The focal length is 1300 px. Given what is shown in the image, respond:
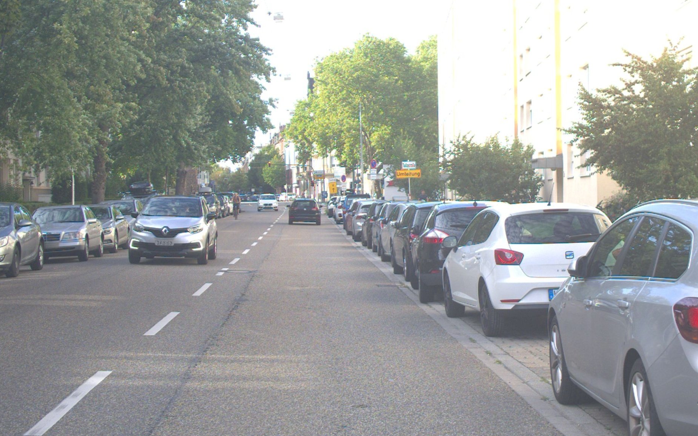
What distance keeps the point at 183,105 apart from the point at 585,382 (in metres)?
64.4

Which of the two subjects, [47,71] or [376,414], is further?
[47,71]

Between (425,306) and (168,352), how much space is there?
21.6 ft

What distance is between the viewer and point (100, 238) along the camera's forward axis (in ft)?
103

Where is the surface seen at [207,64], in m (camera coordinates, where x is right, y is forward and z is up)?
(-7.62, 70.05, 8.23)

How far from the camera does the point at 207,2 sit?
66946 mm

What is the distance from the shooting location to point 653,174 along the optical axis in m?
31.8

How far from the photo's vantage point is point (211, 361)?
12026 millimetres

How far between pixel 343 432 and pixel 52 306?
9.74m

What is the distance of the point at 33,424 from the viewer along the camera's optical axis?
864 cm

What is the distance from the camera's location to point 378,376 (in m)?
11.1

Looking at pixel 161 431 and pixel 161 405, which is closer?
pixel 161 431

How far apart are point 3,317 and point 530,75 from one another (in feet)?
189

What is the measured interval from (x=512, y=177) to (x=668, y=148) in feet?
90.8

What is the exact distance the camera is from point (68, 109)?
141 feet

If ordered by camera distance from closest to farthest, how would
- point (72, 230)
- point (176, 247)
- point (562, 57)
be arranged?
point (176, 247)
point (72, 230)
point (562, 57)

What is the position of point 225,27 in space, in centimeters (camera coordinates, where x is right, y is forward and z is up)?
(-637, 6685, 975)

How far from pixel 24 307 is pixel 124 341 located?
419 centimetres

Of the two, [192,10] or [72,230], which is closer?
[72,230]

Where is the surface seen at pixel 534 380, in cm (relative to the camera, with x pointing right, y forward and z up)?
(155, 1090, -135)

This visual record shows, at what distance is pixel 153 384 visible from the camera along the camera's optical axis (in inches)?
412

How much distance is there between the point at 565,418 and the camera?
912 cm

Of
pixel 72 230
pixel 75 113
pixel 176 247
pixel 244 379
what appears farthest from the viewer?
pixel 75 113
